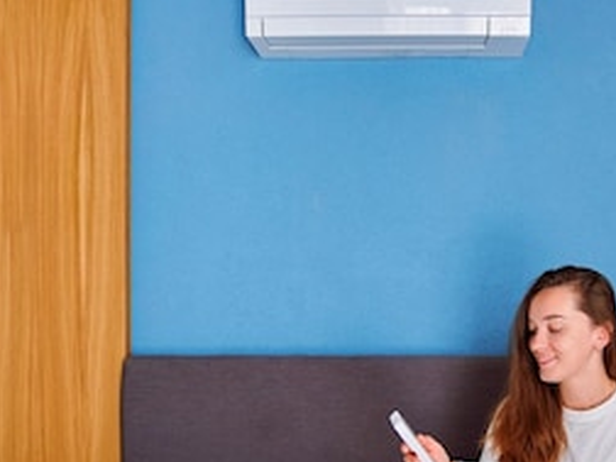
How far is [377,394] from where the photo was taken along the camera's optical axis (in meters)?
2.62

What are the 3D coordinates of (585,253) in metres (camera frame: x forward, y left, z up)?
(2.64, -0.81, -0.06)

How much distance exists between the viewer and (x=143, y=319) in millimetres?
2813

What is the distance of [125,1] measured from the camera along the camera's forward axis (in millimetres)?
2832

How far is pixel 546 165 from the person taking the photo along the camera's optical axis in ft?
8.80

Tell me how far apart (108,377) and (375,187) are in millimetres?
948

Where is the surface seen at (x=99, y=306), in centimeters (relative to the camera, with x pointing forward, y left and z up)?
(277, 59, -22)

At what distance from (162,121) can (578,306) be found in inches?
55.7

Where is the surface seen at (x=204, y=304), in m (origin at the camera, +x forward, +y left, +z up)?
(2.79, 0.30, -0.22)

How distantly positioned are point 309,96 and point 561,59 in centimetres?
74

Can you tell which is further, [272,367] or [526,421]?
[272,367]

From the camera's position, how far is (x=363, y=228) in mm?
2739

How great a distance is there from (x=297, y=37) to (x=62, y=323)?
1055 millimetres

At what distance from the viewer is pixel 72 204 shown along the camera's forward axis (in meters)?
2.79

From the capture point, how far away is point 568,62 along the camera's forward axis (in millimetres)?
2692

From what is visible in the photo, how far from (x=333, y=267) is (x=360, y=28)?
0.68 m

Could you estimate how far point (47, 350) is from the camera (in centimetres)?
278

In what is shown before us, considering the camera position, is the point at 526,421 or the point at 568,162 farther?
the point at 568,162

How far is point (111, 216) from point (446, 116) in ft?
3.30

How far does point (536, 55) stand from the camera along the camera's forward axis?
2.71m

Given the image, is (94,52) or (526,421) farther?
(94,52)
